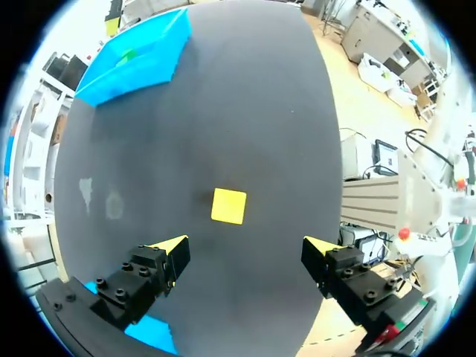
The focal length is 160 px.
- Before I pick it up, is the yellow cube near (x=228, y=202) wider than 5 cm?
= nope
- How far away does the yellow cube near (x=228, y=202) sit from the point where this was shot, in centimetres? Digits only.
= 15
